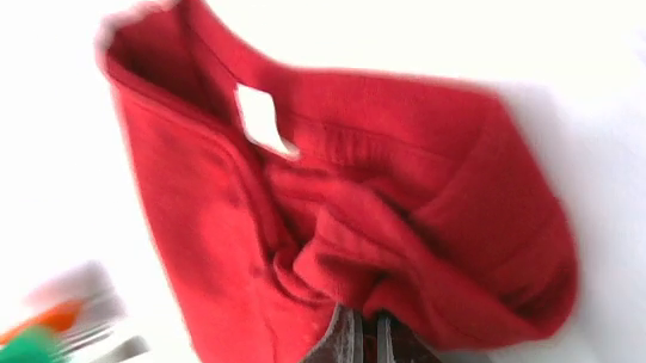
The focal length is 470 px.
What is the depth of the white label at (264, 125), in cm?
15.7
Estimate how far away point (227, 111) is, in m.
0.161
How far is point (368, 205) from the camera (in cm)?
12.0
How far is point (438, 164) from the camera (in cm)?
10.9
